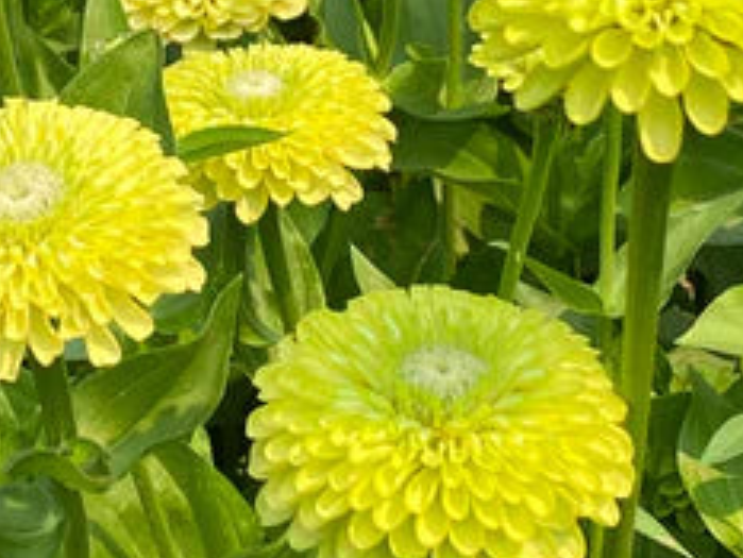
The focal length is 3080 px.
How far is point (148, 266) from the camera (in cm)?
77.6
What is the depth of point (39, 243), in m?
0.773
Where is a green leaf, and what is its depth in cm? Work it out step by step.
Location: (161, 390)
Opposite edges: (94, 441), (240, 291)
Span in pixels = √((240 - 94)² + (441 - 291)²) = 209 px
Real span ≈ 5.8 cm
Depth = focal length · real span / span in pixels = 3080 · 5.8 / 209 = 85.5 cm
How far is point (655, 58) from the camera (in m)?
0.755
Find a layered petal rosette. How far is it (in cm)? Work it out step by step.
Location: (438, 441)
Opposite edges: (247, 428), (629, 454)
Span in pixels = √((629 - 247)² + (454 - 428)²) = 383 px
Real span ≈ 9.5 cm
Depth = focal length · real span / span in pixels = 3080 · 9.5 / 383 = 76.4 cm
